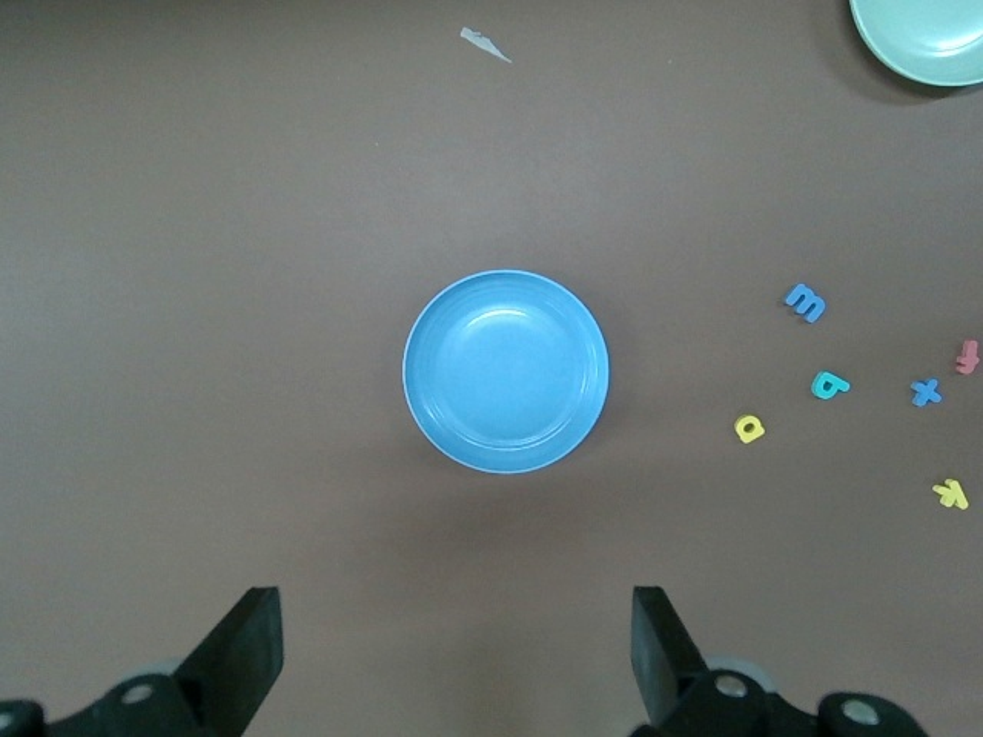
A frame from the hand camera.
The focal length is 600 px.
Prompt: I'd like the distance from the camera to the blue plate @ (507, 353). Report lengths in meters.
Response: 0.587

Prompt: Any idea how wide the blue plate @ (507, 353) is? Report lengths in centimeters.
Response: 19.6

